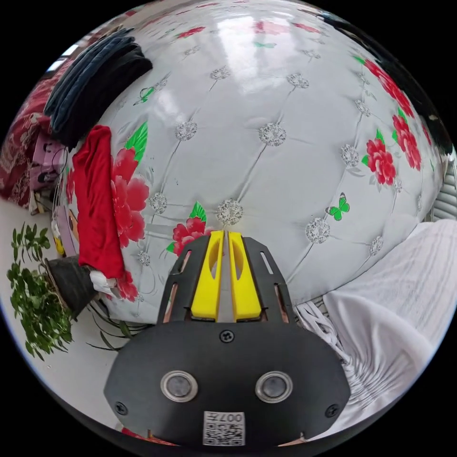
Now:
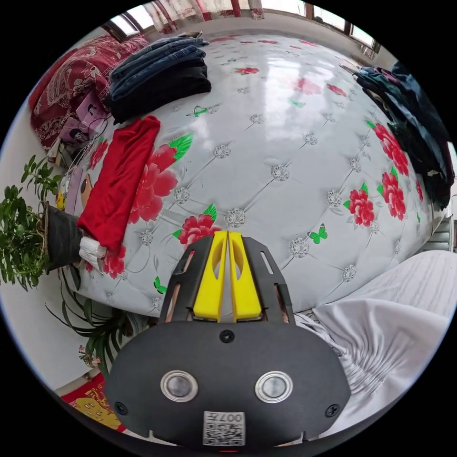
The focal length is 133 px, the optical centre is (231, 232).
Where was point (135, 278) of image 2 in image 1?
[150, 298]
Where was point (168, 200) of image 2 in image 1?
[147, 212]
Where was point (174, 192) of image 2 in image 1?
[149, 201]
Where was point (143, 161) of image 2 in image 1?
[107, 178]
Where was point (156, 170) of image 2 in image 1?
[123, 182]
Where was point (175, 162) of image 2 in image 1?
[138, 165]
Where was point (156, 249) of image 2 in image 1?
[158, 267]
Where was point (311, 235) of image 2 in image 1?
[330, 212]
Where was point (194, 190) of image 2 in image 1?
[169, 191]
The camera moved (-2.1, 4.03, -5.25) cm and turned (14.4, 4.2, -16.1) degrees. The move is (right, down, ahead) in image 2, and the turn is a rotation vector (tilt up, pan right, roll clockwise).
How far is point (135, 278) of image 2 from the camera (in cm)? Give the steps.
Same point in image 1: (150, 298)
Lens distortion: too large to triangulate
Depth by eye ≈ 24.6 cm
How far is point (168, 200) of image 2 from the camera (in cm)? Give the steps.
Same point in image 1: (147, 212)
Lens distortion: too large to triangulate
Depth by eye ≈ 24.4 cm
